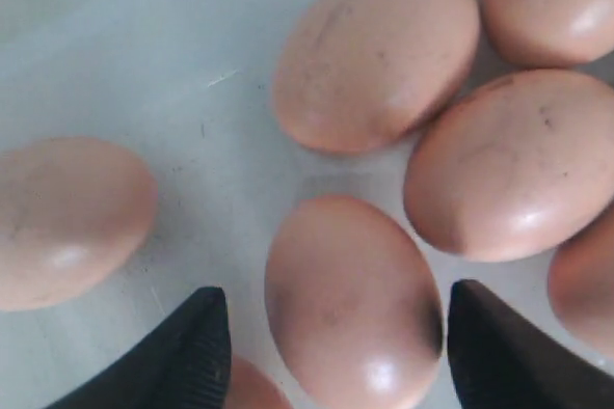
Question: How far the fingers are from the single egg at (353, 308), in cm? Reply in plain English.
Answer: The gap between the jaw tips and the single egg at (353, 308) is about 1.4 cm.

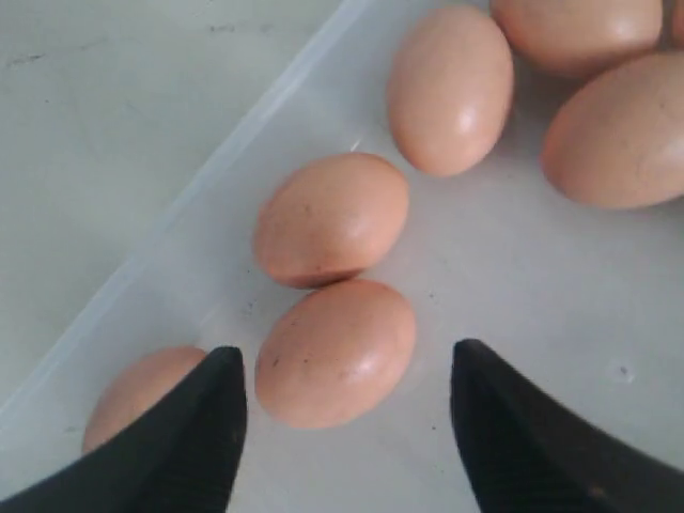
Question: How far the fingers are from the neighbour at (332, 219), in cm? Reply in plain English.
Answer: The gap between the jaw tips and the neighbour at (332, 219) is about 5.9 cm.

